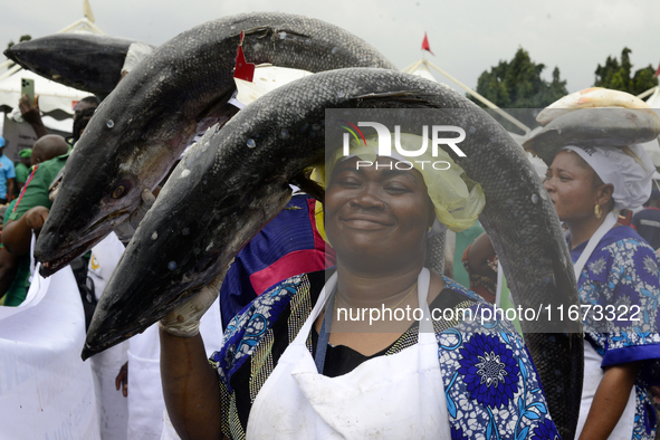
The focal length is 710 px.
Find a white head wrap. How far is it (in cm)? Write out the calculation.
Location: (621, 171)
Edges: (568, 145), (650, 194)
Size in the image = sqrt((650 - 568)^2 + (194 - 145)^2) = 96 px
Actual size: about 24.0 cm
Depth = focal length * actual size / size in the image = 710 * 24.0 / 96 = 177.5 cm
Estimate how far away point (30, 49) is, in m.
1.640
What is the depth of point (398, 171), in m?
1.222
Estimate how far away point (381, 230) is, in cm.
123.1
